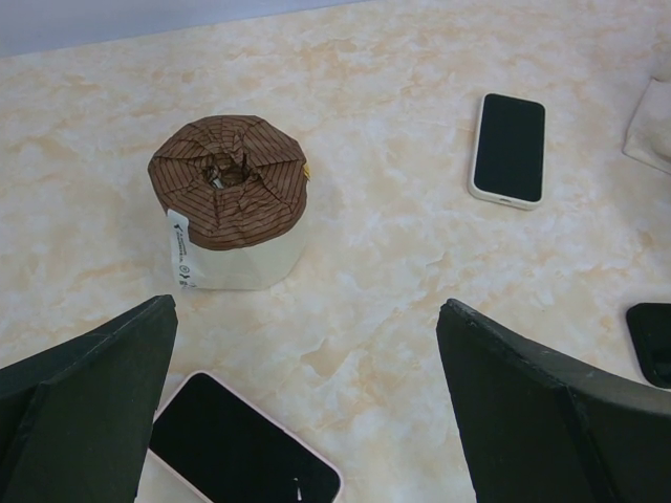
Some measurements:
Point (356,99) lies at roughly 538 millimeters from the camera.
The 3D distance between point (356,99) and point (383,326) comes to 278 millimeters.
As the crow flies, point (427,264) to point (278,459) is 222 millimeters.
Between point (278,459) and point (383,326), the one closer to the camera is point (278,459).
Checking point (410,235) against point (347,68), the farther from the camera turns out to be point (347,68).
